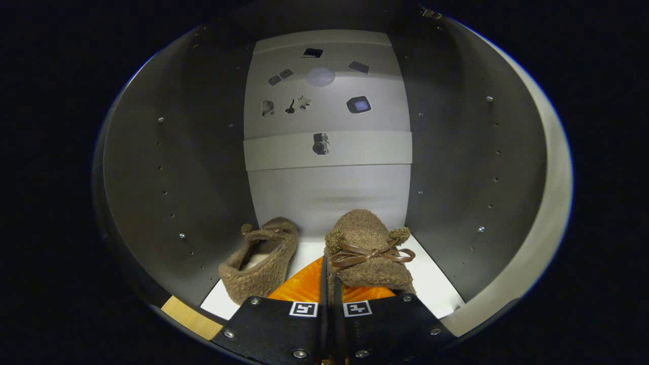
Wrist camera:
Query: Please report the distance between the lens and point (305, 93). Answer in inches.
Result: 10.7 in.
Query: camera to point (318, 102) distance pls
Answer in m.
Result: 0.279 m.
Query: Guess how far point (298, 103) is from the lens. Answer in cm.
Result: 27.9 cm.
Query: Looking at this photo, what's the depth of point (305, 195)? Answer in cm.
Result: 32.9 cm.
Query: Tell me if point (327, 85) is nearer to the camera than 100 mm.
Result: No.
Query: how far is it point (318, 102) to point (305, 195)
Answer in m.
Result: 0.213 m.
